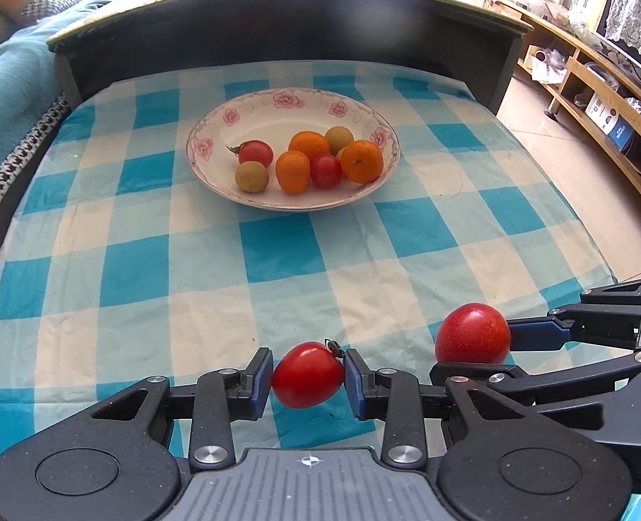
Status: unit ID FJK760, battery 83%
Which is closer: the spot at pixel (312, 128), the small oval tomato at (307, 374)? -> the small oval tomato at (307, 374)
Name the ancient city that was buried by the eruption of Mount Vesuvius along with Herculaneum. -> The city was Pompeii.
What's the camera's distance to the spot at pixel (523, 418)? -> 65 mm
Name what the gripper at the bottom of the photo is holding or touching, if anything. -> A small red tomato
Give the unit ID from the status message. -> FJK760
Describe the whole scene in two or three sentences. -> A table covered with a blue and white checked cloth holds a floral-rimmed plate of small red, orange and brownish round fruits. In the foreground, black gripper jaws are around a small red tomato, and another red tomato is by a second set of dark jaws on the right. Behind the table are a dark chair back, a tiled floor and a wooden shelf with boxes on it.
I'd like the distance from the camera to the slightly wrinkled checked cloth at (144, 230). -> 235 mm
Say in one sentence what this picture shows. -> A robotic gripper is at a table with a checked cloth, where a flower-patterned plate holds small round fruits in red, orange and brown.
